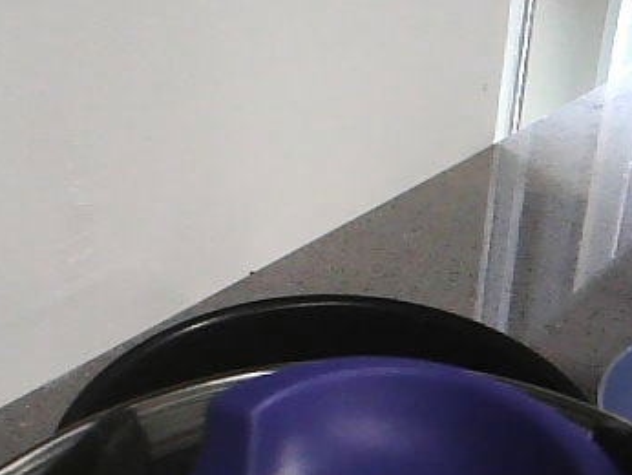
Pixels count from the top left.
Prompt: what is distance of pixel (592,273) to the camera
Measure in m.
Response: 0.650

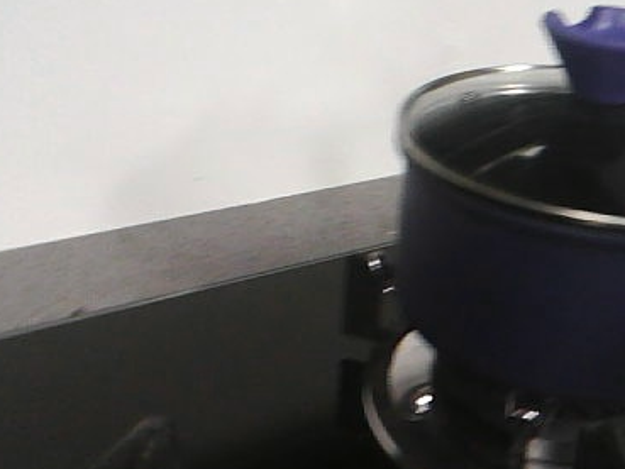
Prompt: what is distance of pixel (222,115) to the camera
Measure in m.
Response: 0.562

